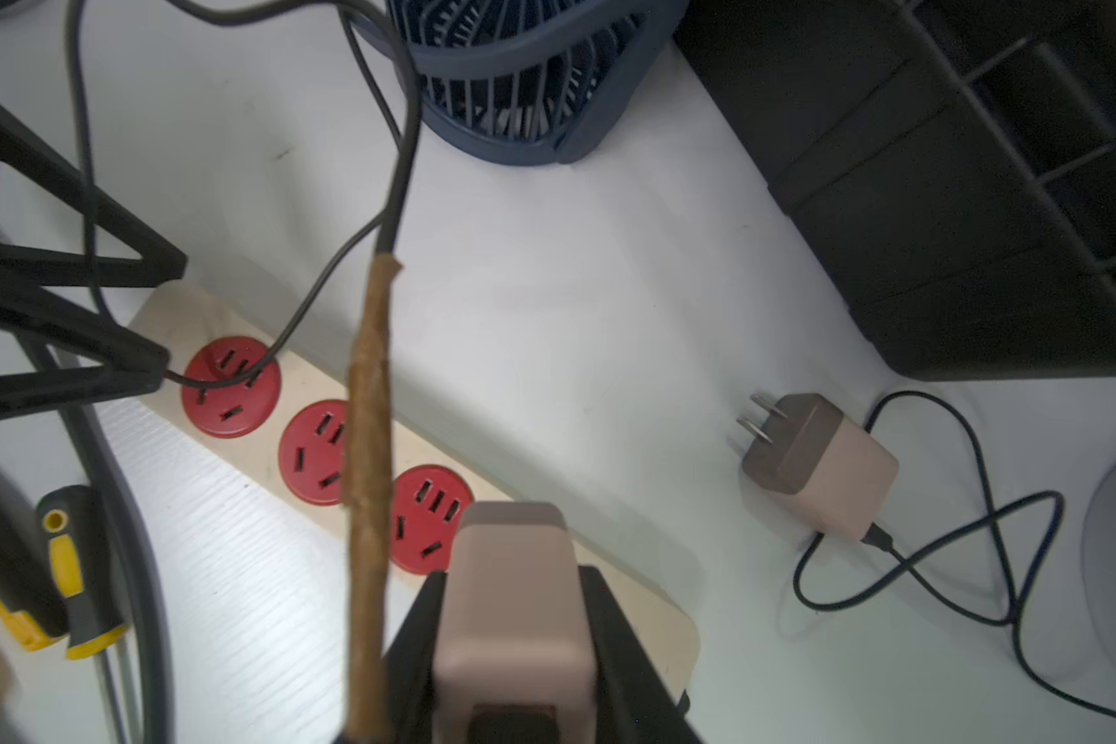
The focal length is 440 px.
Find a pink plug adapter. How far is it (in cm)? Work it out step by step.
Position in the image: (815, 461)
Edges: (779, 502), (847, 418)
Size in the image = √((847 - 779)² + (502 - 418)²) = 108 px
Real size ≈ 4.4 cm
Depth = focal length · real size / size in the image = 440 · 4.4 / 108 = 17.9 cm
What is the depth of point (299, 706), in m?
0.180
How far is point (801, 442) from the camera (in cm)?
18.8
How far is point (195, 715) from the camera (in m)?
0.177
